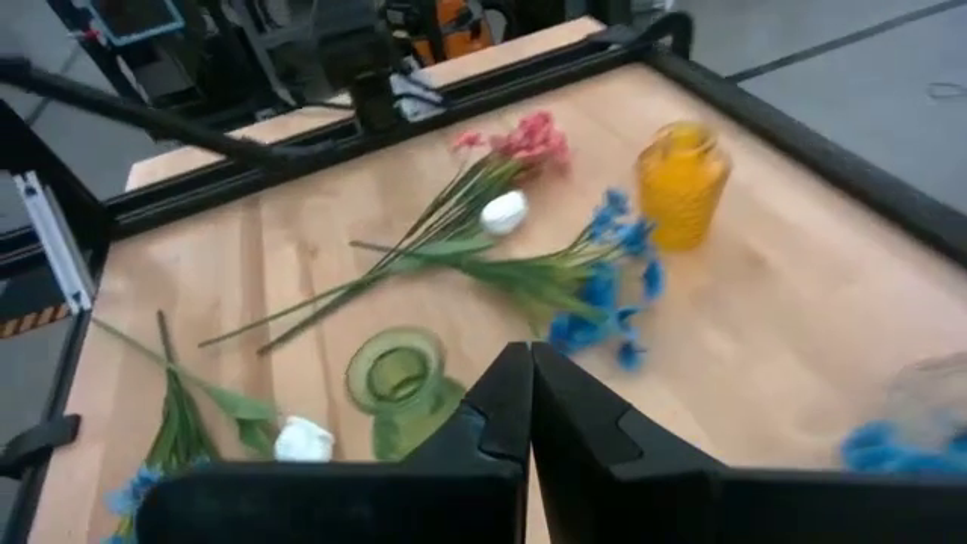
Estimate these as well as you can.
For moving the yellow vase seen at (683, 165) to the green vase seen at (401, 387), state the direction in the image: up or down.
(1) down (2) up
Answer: (1)
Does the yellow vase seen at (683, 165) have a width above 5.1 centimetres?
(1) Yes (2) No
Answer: (1)
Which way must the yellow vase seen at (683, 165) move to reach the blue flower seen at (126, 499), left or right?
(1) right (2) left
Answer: (2)
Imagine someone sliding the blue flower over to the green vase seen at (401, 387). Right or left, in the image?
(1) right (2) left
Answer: (1)
